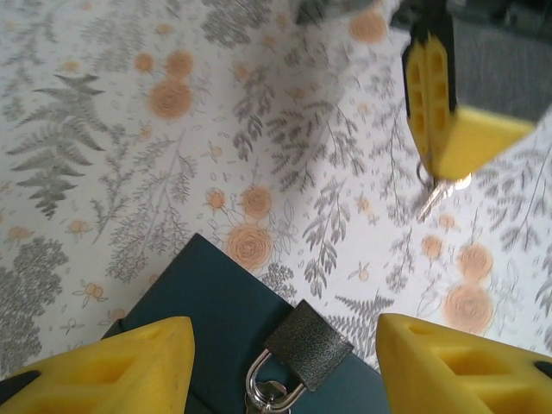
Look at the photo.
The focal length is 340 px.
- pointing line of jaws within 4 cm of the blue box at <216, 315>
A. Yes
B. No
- B.
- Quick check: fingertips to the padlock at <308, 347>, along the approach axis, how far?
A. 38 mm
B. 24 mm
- A.
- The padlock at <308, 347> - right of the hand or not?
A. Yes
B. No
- A.
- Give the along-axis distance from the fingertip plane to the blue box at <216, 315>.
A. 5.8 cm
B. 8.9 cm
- A.
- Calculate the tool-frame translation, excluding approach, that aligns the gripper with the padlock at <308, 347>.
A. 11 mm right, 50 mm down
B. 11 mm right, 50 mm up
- A.
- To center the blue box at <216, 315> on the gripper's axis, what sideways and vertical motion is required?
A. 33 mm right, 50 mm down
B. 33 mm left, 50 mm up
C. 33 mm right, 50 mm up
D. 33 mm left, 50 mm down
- D.
